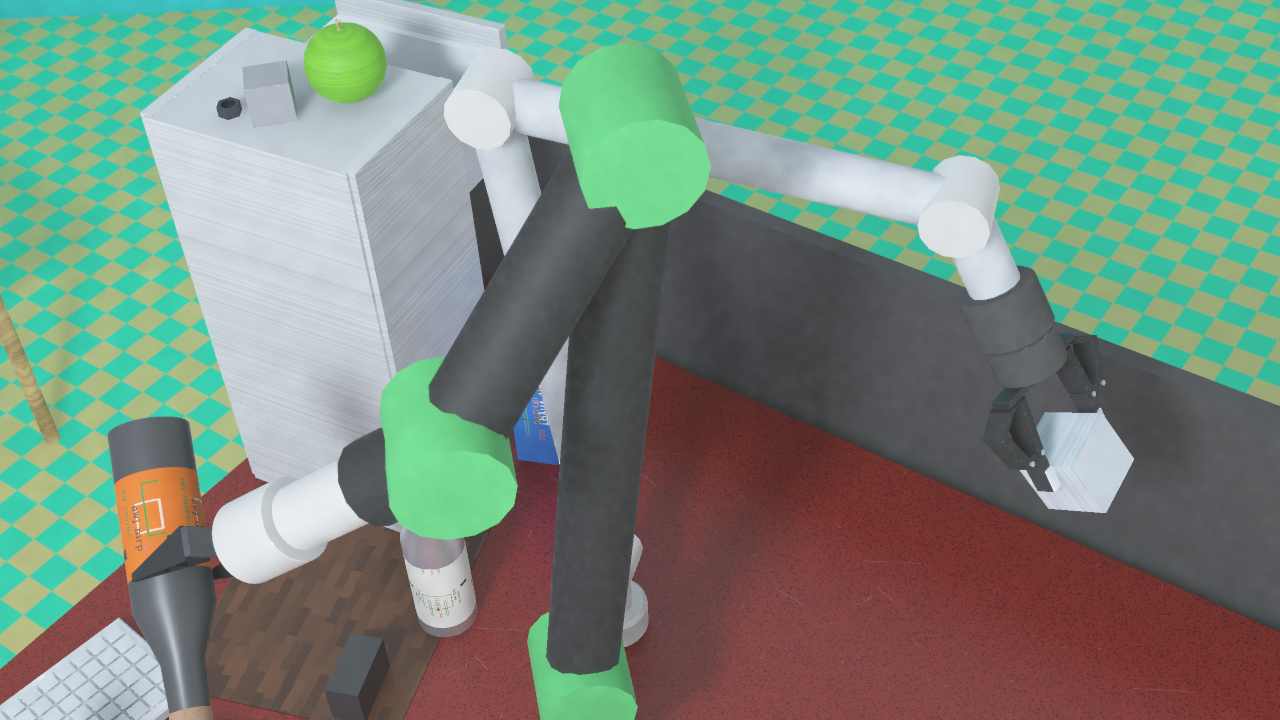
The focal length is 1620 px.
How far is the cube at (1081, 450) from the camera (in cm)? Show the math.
Actual span: about 8.4 cm
Edge pixels: (1060, 509), (1096, 413)
Span in pixels = sqrt((1096 - 1060)^2 + (509 - 413)^2) = 103 px
Distance = focal length * actual span / span in pixels = 1620 * 8.4 / 103 = 132.1 cm
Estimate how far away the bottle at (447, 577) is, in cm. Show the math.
Actual span: about 5.8 cm
Edge pixels: (410, 585), (470, 573)
Span in pixels = sqrt((470 - 410)^2 + (585 - 573)^2) = 61 px
Distance = focal length * actual span / span in pixels = 1620 * 5.8 / 61 = 154.0 cm
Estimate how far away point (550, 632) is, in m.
1.306
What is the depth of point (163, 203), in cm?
347.2
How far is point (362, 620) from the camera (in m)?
1.625
